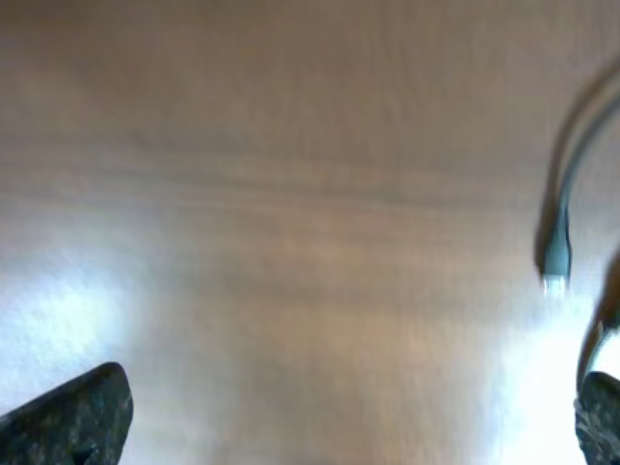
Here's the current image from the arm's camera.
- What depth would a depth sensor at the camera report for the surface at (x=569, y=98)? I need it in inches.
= 9.0
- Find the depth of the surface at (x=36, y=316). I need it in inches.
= 14.7
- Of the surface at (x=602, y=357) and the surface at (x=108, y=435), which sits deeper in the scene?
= surface at (x=602, y=357)
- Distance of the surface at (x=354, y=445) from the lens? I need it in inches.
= 12.7
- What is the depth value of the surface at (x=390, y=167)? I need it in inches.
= 10.5
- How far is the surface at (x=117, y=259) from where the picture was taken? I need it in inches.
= 13.3
